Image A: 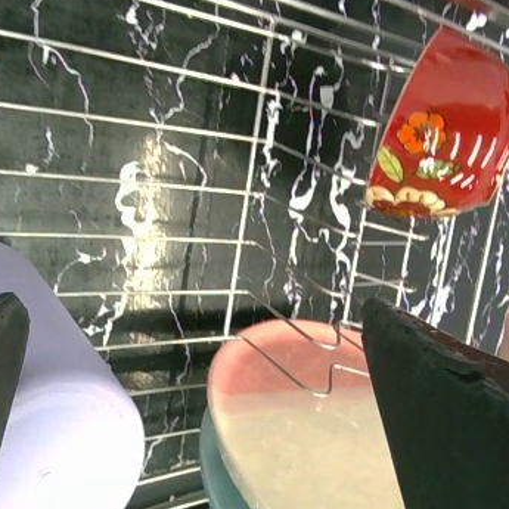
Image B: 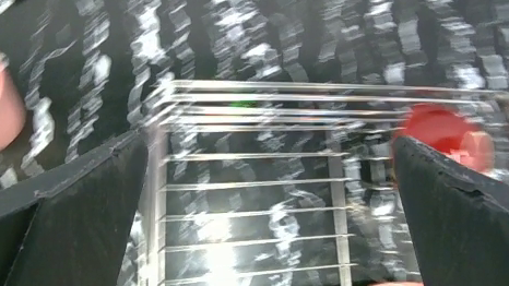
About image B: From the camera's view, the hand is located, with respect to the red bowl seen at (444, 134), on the left.
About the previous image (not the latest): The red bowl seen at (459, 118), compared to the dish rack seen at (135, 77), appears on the right side in the image.
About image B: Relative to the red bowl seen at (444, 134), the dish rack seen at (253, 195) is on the left in the image.
